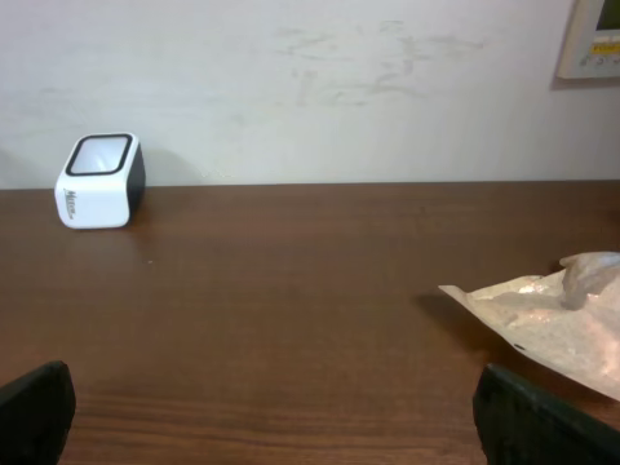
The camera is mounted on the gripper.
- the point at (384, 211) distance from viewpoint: 0.554 m
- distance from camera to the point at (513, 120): 0.598 m
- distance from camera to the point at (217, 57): 0.547 m
